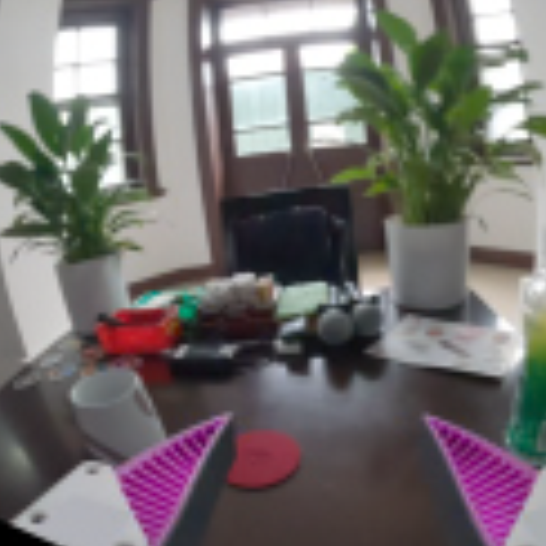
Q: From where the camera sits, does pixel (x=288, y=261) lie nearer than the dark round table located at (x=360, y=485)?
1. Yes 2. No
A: 2
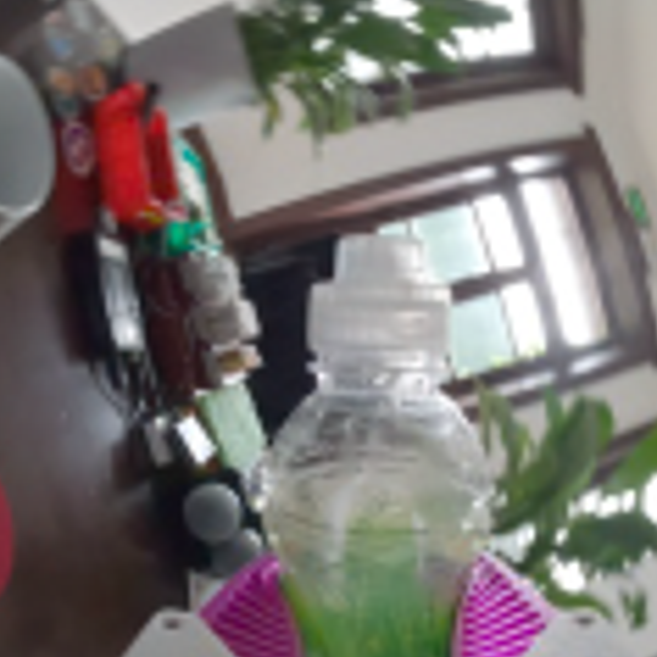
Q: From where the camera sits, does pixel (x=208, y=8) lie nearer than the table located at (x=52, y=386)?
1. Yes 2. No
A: 2
